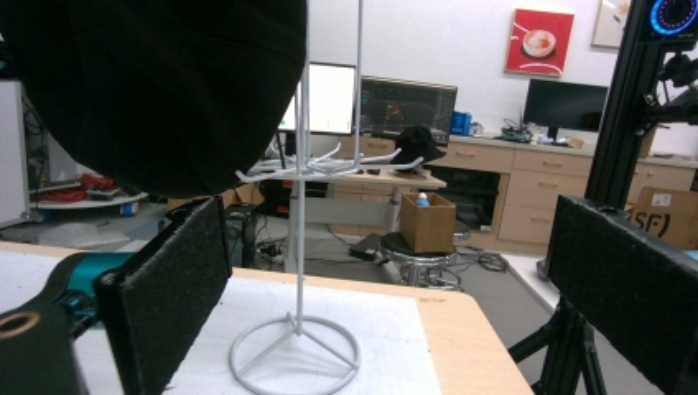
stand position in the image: column 297, row 354
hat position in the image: column 157, row 81
